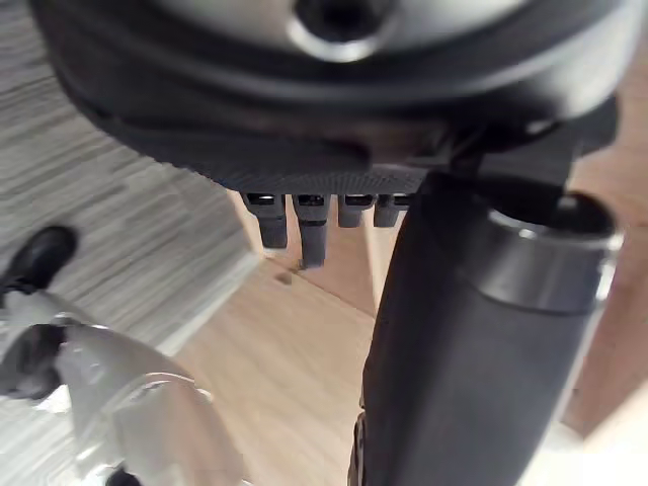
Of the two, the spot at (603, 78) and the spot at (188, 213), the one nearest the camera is the spot at (603, 78).
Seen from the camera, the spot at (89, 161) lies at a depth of 0.551 m.
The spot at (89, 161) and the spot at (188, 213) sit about 0.212 m from each other.
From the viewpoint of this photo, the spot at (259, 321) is 0.746 m away.
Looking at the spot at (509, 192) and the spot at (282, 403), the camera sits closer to the spot at (509, 192).
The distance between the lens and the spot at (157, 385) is 0.265 m.
